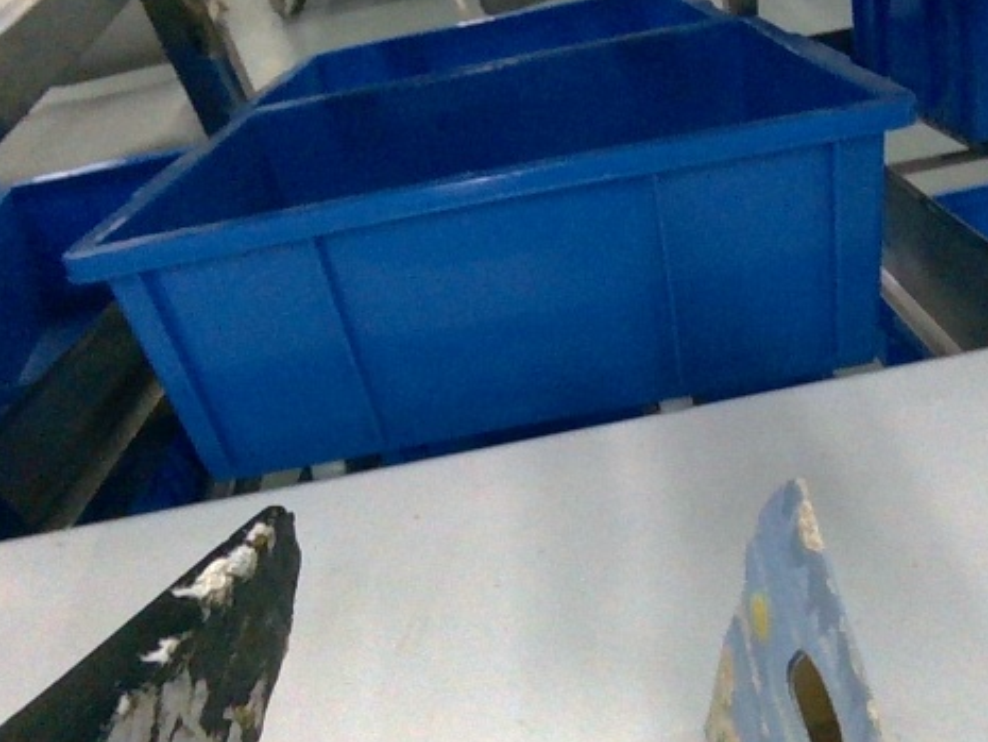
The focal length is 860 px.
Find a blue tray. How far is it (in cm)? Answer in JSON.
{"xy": [619, 224], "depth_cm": 47.0}
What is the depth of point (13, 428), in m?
0.57
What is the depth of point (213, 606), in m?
0.08
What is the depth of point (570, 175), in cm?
44.5
